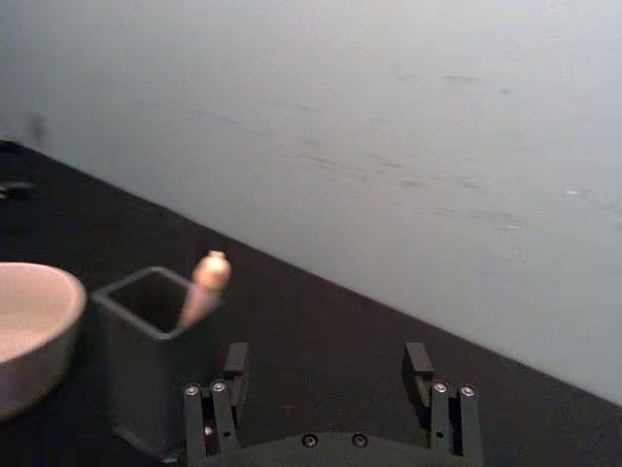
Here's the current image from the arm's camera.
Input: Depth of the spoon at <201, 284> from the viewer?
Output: 23.3 cm
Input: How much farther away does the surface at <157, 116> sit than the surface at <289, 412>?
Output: 27.0 cm
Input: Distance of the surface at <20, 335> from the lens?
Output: 33.7 cm
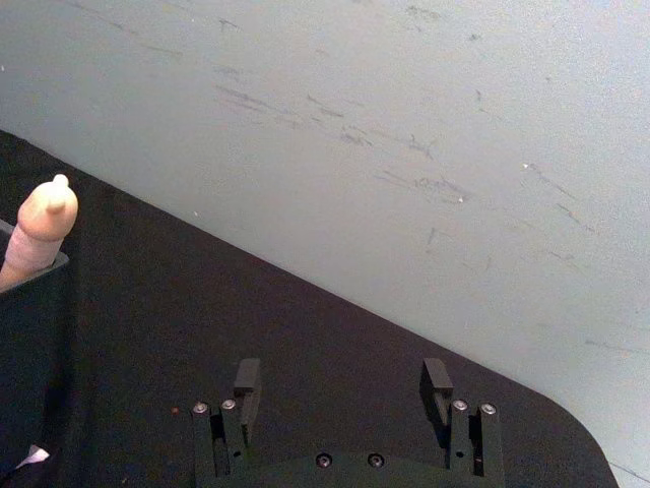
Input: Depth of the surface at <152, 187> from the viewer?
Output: 47.4 cm
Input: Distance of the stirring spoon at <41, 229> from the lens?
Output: 14.1 cm
